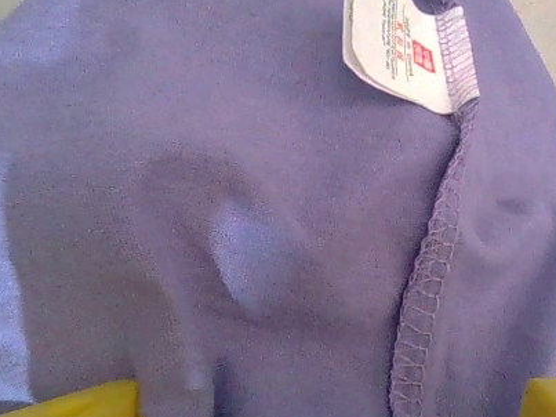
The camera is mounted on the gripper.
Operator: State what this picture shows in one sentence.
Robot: A close-up of purple fabric, apparently a garment turned inside out, with a stitched seam and a white tag.
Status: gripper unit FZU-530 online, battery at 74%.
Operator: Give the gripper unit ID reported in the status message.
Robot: FZU-530
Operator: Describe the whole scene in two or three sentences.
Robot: Soft purple material fills almost the whole view, with a few folds and lighter patches on it. An overlocked seam runs down the right side, and a white tag with red printing is sewn into it near the top. Yellow shapes, probably gripper fingers, show at the bottom left and bottom right corners, and a pale surface is visible at the top corners.
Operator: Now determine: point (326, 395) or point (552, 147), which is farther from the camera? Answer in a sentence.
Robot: Out of point (326, 395) and point (552, 147), the one further from the camera is point (552, 147).
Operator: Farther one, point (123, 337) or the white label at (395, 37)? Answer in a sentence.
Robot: Between point (123, 337) and the white label at (395, 37), the more distant from the lens is the white label at (395, 37).
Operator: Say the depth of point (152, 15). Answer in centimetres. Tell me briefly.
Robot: Point (152, 15) appears at a camera distance of 10.9 centimetres.
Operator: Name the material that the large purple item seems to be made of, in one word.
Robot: Fabric
